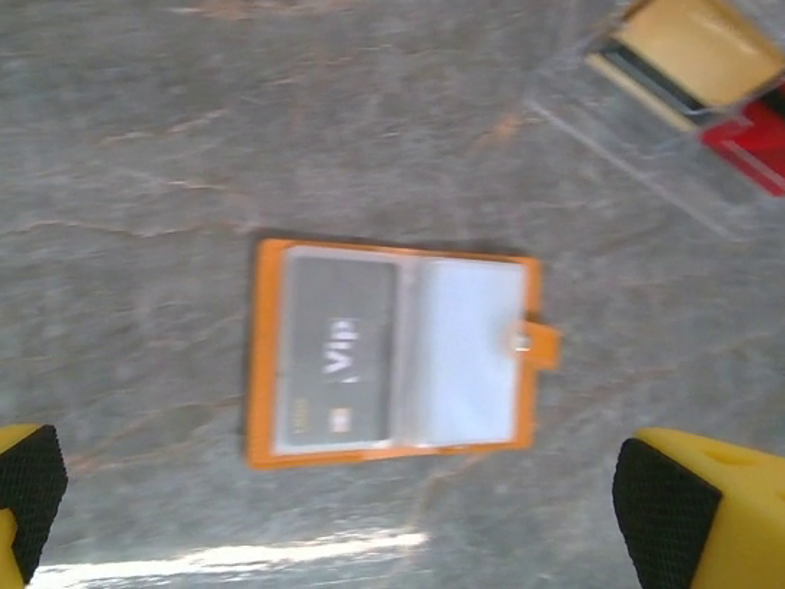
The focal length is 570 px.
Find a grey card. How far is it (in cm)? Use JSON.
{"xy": [336, 313], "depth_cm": 26.7}
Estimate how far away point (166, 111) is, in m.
0.252
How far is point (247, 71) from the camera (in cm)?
26.7
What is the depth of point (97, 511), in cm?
23.4
